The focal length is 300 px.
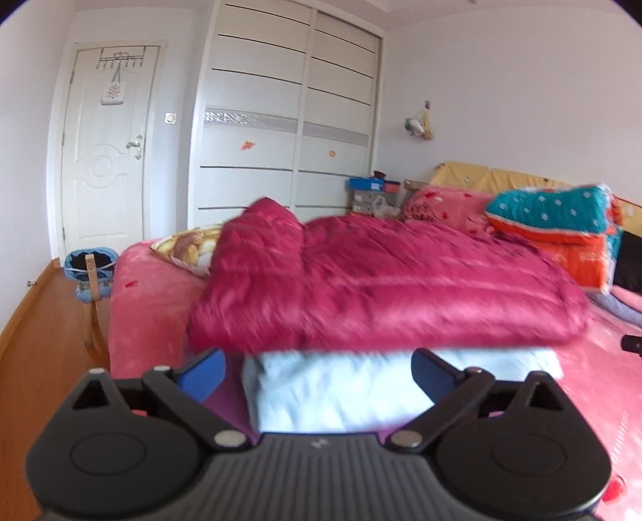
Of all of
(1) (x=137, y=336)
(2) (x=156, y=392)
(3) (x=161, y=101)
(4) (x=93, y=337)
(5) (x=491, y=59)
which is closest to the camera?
(2) (x=156, y=392)

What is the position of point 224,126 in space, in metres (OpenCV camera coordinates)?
(-0.675, -1.081, 1.841)

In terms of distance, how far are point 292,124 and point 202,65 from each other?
857 mm

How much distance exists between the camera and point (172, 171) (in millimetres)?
2064

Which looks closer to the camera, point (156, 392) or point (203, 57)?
point (156, 392)

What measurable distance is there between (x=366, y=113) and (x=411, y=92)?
1.524 ft

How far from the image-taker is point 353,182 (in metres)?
2.46

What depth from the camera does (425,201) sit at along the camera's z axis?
1620mm

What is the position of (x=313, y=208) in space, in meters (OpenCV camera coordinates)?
(-0.062, -0.587, 2.417)

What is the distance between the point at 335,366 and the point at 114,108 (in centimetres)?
259.0

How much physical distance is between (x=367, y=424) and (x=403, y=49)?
3028mm

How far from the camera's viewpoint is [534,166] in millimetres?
1422

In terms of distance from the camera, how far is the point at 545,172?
1362 mm

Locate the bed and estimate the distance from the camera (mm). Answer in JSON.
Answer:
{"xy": [148, 305], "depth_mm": 496}

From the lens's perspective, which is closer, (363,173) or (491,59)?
(491,59)

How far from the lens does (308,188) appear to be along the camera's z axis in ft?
7.68

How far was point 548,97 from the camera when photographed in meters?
1.21

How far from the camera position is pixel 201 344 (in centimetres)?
19.6
